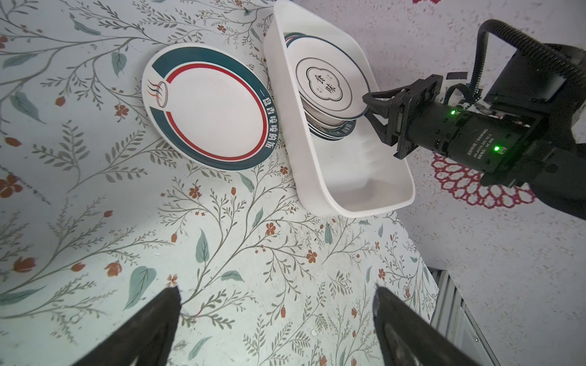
* **the spot at 329,257 or the spot at 259,291 nearer camera:** the spot at 259,291
* **camera range to the spot at 413,253:** 440 mm
* **closer to camera (the spot at 328,289 vs the spot at 385,79):** the spot at 328,289
* **the spot at 251,126 depth estimate:** 306 mm
